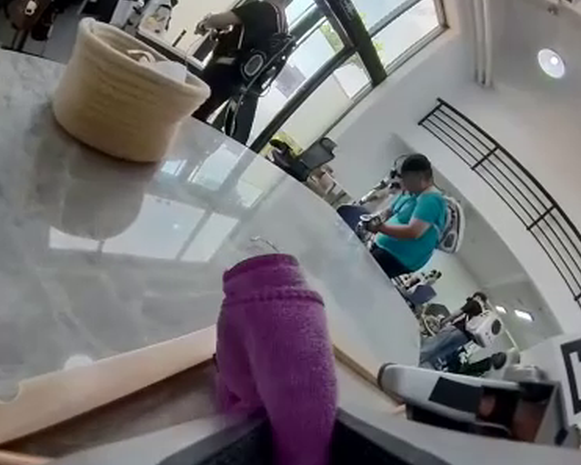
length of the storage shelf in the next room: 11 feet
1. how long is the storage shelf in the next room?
the storage shelf in the next room is 11 feet long.
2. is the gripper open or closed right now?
closed on the purple fabric
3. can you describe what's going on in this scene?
a purple fabric item is held up close to the camera over a shiny grey table with a tan basket on it. behind the table, a person in a teal shirt and dark cap is by some equipment, and another person in dark clothes stands near big windows. the whole view is tilted, with white walls and a black railing off to the right.
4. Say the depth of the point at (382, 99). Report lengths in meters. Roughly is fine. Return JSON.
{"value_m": 4.1}
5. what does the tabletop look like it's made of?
it looks like polished marble or a similar glossy stone.
